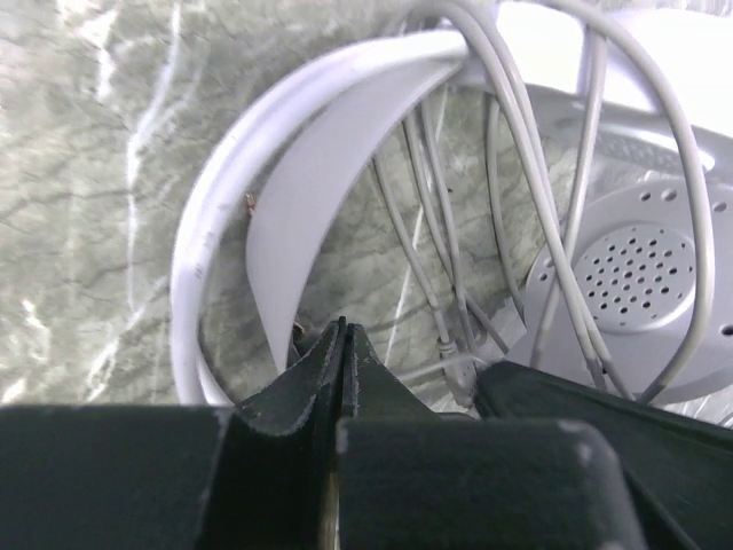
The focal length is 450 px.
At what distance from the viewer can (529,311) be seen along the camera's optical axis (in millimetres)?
228

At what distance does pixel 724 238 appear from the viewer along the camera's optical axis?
0.173m

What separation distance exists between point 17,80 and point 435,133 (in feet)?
0.435

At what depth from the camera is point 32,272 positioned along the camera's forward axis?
4.82 inches

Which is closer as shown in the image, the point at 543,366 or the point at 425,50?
the point at 425,50

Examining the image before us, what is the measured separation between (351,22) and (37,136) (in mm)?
99

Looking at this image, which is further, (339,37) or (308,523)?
(339,37)

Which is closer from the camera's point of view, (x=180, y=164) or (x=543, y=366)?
(x=180, y=164)

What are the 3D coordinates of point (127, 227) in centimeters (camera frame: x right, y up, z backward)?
(-7.0, 1.5, -13.1)

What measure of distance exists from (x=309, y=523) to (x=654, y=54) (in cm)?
13.7

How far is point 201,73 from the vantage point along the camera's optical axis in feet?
0.423

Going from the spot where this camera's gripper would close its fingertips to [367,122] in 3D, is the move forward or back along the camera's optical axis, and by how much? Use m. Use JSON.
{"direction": "back", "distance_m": 0.044}

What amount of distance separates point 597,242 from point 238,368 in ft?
0.555

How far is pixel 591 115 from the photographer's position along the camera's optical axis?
0.120 m

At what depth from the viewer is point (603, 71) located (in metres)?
0.115

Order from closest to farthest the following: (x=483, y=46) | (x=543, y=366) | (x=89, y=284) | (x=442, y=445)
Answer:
1. (x=442, y=445)
2. (x=483, y=46)
3. (x=89, y=284)
4. (x=543, y=366)

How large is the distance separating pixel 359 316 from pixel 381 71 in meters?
0.101

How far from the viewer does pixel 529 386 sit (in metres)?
0.136

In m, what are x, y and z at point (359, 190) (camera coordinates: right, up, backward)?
(-0.002, 0.032, -0.167)

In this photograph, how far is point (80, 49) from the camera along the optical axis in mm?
114

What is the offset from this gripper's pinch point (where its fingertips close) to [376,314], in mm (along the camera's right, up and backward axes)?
(11, 2, -40)

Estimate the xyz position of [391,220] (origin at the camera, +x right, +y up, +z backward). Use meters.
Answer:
(0.010, 0.023, -0.179)

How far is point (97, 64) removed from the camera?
116 mm

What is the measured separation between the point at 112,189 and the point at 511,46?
11.5 centimetres

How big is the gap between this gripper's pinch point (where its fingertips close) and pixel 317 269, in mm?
30

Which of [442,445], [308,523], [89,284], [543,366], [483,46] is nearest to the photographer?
[442,445]

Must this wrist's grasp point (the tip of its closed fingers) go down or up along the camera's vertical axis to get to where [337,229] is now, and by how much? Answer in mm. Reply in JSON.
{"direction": "up", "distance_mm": 36}
